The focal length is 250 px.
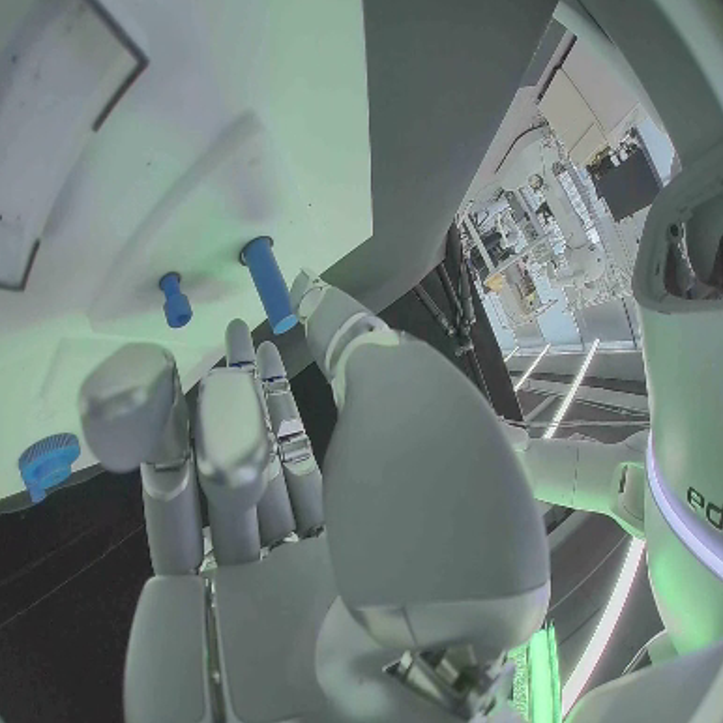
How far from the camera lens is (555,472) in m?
0.33

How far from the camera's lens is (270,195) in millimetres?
115

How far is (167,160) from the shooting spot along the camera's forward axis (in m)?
0.06

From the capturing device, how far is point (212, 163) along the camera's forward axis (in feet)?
0.25

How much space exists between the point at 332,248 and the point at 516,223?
12.031 feet

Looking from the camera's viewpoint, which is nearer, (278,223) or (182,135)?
(182,135)

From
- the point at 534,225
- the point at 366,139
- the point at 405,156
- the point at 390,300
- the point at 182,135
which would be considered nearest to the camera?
the point at 182,135

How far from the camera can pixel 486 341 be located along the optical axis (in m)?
1.34

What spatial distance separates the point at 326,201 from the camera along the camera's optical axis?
151 millimetres

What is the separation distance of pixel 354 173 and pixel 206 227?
93 mm

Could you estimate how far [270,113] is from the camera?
0.256 feet

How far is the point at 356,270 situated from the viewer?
0.971ft

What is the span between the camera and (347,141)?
4.64 inches

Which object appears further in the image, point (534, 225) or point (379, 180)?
point (534, 225)

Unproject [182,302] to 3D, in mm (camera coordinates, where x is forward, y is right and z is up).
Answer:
(100, -84, 24)

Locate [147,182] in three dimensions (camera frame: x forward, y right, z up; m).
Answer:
(0.061, -0.074, 0.053)

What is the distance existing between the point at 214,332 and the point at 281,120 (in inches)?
5.74

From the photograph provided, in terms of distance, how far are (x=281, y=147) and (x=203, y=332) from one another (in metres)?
0.13

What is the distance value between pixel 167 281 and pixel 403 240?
0.27m

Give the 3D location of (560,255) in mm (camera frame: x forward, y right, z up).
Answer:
(2619, 2584, 1130)

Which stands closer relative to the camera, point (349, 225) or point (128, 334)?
point (128, 334)

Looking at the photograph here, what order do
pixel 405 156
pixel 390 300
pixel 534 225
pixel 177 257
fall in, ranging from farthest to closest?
pixel 534 225 > pixel 390 300 > pixel 405 156 > pixel 177 257
